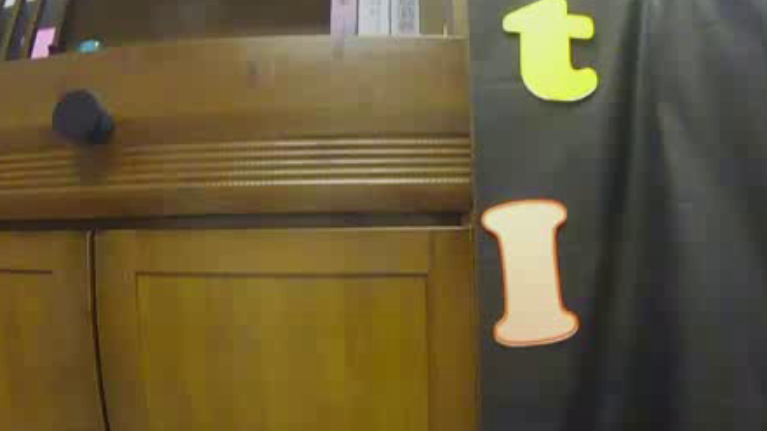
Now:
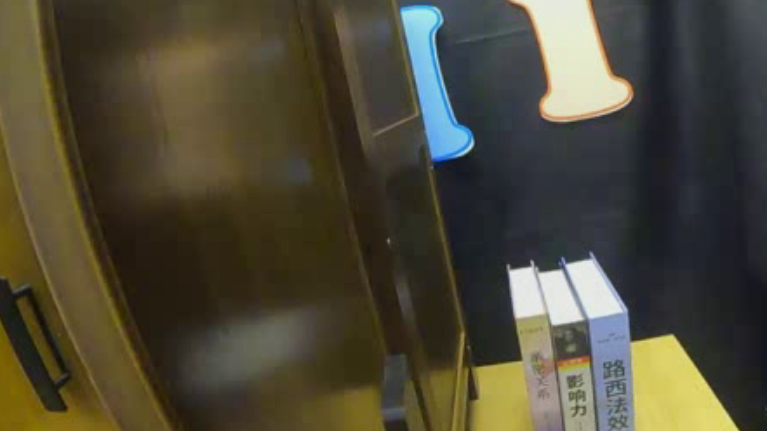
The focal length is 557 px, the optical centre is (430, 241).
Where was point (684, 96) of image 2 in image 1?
[621, 332]
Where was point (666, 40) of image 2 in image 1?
[612, 279]
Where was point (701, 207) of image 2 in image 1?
[619, 420]
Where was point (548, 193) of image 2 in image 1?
[488, 401]
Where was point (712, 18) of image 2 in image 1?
[658, 260]
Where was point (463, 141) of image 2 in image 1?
hidden
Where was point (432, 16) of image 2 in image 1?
hidden
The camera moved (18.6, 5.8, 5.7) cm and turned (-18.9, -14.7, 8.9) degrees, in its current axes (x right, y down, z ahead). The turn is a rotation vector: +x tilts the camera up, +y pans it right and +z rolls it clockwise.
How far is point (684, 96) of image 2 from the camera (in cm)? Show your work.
In image 1: (621, 332)
Lens distortion: too large to triangulate
Estimated depth ≈ 84.2 cm
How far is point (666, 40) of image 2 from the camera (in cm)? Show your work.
In image 1: (612, 279)
Lens distortion: too large to triangulate
Estimated depth ≈ 83.0 cm
